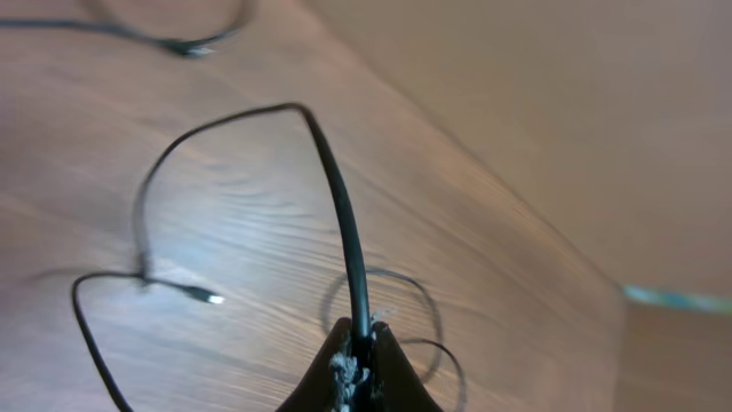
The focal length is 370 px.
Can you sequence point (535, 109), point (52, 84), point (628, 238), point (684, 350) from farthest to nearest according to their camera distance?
point (684, 350) > point (628, 238) > point (535, 109) > point (52, 84)

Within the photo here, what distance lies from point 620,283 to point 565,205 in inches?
17.38

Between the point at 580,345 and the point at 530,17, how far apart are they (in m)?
0.796

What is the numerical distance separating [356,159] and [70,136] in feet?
1.079

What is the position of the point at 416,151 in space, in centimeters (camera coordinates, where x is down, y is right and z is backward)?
(-9.2, 8.1, -61.4)

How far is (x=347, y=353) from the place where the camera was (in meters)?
0.075

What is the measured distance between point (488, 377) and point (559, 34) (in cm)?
57.4

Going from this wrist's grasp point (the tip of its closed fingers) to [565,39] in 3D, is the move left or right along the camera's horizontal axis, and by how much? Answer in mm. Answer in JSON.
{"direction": "right", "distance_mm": 230}

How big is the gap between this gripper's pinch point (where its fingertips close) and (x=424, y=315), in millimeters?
533

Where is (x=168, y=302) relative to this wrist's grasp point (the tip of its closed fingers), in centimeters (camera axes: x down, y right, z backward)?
(6.6, -20.8, -29.2)

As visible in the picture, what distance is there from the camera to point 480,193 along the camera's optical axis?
707 mm

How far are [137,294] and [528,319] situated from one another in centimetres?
71.1

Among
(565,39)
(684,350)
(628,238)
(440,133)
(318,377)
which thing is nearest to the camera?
(318,377)

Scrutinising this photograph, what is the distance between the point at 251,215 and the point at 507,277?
1.724 ft

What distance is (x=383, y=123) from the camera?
22.72 inches

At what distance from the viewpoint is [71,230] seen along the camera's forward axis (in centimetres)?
34.5

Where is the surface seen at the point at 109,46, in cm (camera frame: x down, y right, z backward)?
(-16.3, -26.2, -37.2)

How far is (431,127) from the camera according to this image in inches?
25.23

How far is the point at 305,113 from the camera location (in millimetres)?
496

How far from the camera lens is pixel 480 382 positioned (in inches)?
26.31

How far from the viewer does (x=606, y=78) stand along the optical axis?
453 millimetres

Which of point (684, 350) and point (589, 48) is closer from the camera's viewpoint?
point (589, 48)

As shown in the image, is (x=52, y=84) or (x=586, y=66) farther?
(x=586, y=66)

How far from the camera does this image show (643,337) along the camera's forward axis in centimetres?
98.9

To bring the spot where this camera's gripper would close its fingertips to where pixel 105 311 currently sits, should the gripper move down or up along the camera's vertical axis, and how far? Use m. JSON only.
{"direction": "down", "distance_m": 0.067}

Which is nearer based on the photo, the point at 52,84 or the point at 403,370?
the point at 403,370

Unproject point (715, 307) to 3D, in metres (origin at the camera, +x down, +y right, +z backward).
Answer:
(0.248, 0.861, -0.911)
